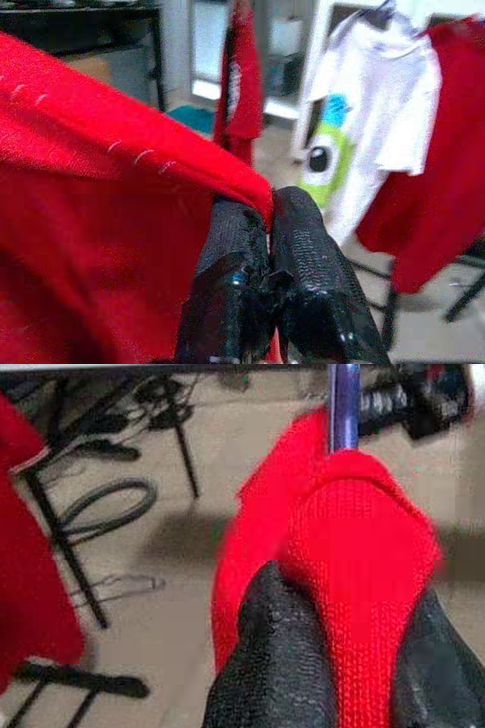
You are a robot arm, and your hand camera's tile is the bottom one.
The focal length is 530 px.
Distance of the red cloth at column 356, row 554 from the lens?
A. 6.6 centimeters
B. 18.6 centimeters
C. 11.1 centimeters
A
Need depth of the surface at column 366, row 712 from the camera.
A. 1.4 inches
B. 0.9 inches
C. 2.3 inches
C
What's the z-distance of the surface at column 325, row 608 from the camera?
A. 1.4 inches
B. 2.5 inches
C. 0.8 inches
B
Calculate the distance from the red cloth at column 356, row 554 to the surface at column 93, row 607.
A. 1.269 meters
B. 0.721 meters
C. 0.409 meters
A
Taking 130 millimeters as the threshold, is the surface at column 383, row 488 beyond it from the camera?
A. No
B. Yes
A
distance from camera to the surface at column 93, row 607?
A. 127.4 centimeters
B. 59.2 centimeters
A
